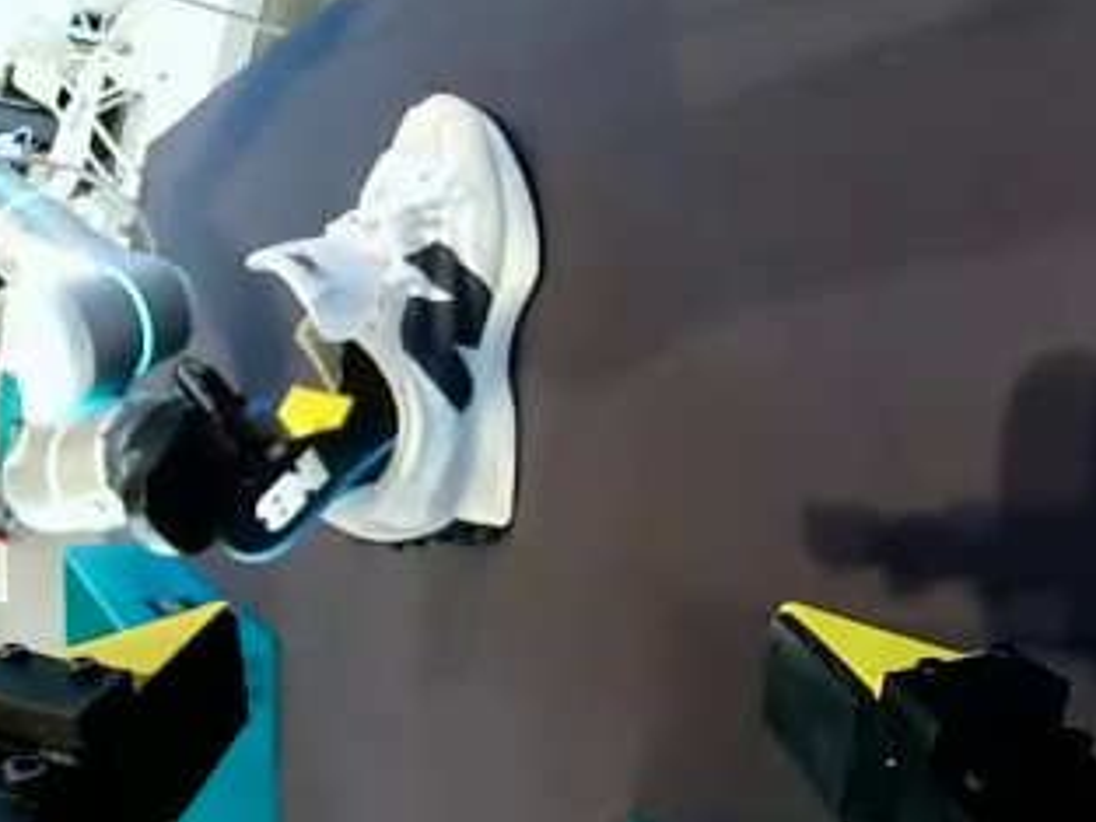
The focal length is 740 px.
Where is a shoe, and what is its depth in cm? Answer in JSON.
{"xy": [418, 278], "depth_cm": 42.2}
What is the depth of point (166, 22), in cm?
354.0
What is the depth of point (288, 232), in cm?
70.7
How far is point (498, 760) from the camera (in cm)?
42.6
